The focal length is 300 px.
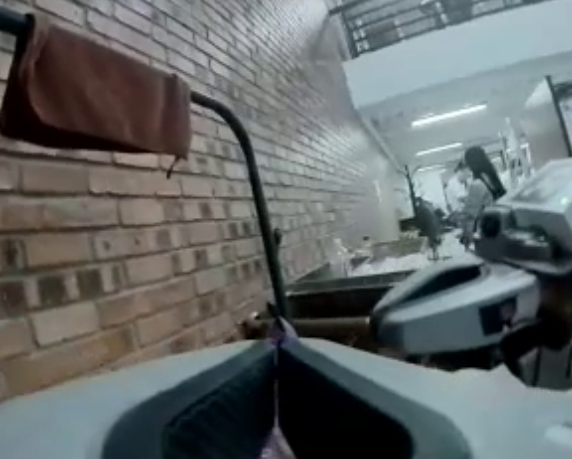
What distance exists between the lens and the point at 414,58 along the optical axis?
3010mm

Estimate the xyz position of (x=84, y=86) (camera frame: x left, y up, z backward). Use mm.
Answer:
(226, 156, -272)

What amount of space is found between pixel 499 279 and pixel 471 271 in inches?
1.36

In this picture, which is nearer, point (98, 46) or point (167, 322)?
point (98, 46)

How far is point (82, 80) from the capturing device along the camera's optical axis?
0.269 m

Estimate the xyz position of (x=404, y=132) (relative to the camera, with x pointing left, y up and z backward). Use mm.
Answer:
(-2051, 1653, -4805)

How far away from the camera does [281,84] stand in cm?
139.7

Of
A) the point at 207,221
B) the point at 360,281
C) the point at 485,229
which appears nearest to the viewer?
the point at 485,229

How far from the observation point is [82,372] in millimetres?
431

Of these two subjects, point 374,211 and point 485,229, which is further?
point 374,211

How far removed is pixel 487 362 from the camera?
0.624 feet

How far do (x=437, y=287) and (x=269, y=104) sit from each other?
1.190 metres

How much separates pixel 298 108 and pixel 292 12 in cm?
92.8

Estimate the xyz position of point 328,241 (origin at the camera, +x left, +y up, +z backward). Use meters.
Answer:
(-0.237, -0.067, -1.656)

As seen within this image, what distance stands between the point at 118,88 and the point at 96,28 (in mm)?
383

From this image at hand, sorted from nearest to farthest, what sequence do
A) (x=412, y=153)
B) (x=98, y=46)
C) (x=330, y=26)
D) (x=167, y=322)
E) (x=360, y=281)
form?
(x=98, y=46)
(x=167, y=322)
(x=360, y=281)
(x=330, y=26)
(x=412, y=153)

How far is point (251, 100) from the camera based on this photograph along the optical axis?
43.20 inches

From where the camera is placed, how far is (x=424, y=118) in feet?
14.624

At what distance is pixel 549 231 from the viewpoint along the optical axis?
170mm

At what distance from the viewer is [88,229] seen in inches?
18.92

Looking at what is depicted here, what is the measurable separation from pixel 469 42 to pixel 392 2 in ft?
3.681

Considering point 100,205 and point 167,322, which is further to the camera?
point 167,322

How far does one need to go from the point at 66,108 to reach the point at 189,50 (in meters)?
0.679
